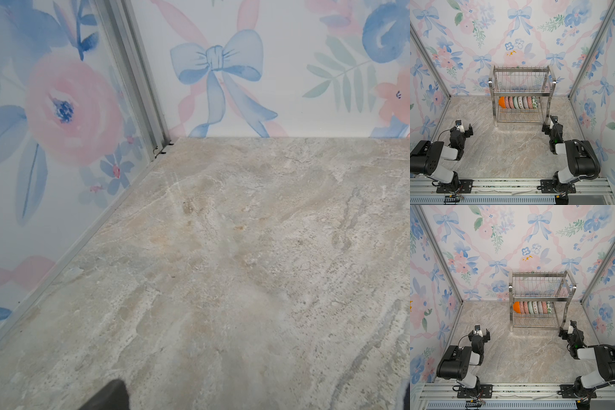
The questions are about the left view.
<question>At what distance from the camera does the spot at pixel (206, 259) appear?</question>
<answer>around 26.7 cm</answer>
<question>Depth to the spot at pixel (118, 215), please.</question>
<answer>around 35.4 cm</answer>
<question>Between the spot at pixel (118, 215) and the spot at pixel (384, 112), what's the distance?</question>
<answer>around 38.7 cm</answer>
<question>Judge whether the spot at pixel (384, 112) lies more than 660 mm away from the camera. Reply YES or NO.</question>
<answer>NO</answer>
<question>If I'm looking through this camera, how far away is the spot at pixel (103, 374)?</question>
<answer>around 20.6 cm</answer>
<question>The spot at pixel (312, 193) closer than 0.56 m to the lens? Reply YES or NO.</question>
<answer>YES</answer>
